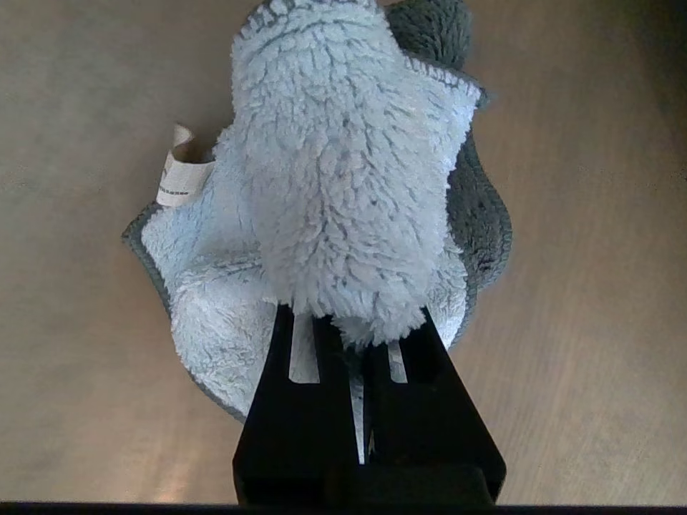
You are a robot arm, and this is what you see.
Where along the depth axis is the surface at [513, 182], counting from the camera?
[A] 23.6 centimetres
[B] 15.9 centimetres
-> A
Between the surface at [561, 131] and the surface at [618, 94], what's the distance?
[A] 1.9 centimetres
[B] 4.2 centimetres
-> B
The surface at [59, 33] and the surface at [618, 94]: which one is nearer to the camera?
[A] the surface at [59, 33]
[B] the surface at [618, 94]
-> A
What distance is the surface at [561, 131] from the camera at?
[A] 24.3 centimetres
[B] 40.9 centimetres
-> A
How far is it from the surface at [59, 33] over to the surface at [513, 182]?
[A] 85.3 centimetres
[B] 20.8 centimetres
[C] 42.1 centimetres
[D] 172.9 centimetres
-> B
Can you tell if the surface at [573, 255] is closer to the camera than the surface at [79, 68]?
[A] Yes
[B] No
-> B
